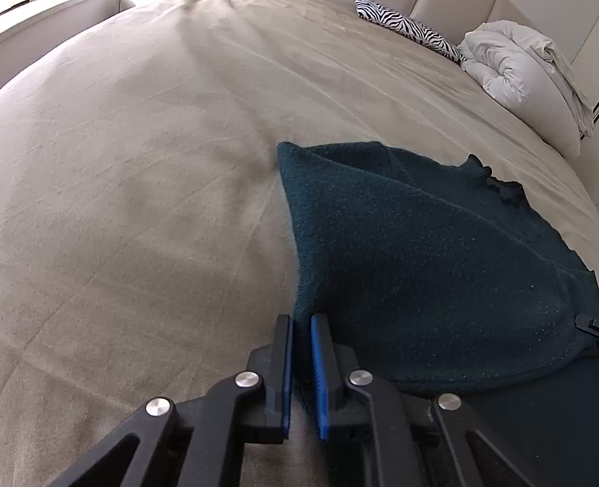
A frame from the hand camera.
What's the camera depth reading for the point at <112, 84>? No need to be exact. 18 cm.
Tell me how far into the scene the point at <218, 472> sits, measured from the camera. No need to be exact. 5 cm.
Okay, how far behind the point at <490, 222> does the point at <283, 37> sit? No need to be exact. 15 cm.
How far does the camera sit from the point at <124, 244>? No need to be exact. 12 cm.
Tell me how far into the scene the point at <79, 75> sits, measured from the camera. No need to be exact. 18 cm.
